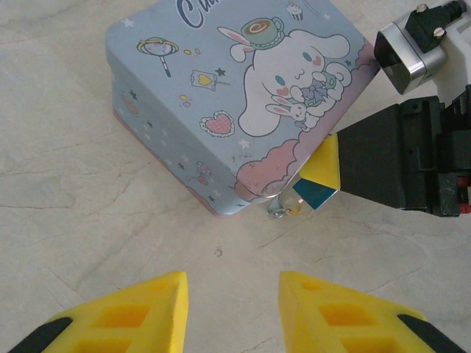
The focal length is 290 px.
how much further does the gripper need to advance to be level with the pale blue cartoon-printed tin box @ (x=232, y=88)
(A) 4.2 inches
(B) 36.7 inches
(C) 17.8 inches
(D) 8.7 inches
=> A
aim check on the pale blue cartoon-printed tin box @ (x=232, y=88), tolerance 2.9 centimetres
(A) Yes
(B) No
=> B
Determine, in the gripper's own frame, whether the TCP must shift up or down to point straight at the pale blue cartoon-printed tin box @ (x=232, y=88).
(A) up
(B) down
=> A
